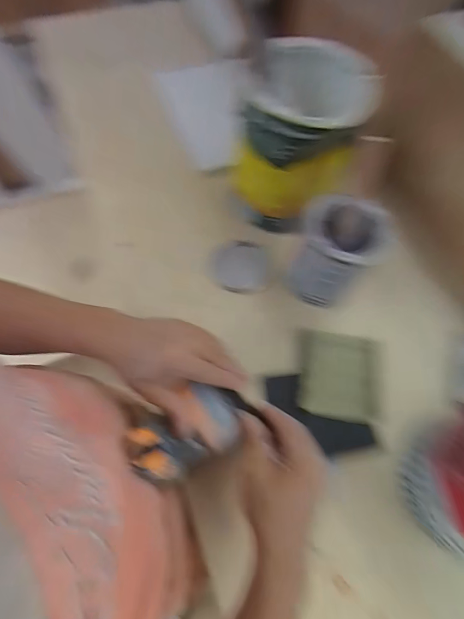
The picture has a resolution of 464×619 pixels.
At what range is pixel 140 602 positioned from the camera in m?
0.250

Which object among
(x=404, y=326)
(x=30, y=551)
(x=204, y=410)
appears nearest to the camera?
(x=30, y=551)

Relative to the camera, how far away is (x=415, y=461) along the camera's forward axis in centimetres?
38.6

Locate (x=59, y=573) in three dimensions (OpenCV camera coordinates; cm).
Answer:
(-8.5, 13.1, 16.3)

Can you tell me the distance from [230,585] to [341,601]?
123 millimetres

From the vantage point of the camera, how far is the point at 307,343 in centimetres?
45.8

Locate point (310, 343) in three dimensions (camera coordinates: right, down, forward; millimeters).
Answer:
(110, 47, 458)

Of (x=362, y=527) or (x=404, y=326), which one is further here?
(x=404, y=326)

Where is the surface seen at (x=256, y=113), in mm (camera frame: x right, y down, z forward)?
(29, -225, 380)

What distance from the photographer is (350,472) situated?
1.307 feet

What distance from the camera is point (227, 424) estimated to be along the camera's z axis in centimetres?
33.0

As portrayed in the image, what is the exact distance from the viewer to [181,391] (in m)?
0.331

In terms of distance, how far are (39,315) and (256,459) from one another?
0.251 meters

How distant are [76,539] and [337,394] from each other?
1.119ft

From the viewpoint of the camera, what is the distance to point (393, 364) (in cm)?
47.9

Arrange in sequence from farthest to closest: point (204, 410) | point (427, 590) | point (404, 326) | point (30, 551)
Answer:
point (404, 326) > point (427, 590) > point (204, 410) > point (30, 551)

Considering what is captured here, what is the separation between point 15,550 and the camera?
0.510ft

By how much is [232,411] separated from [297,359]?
15.2 cm

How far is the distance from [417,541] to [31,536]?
16.37 inches

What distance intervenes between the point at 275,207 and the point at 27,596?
467mm

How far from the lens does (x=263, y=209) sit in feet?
1.669

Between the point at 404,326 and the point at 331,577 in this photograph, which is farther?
the point at 404,326
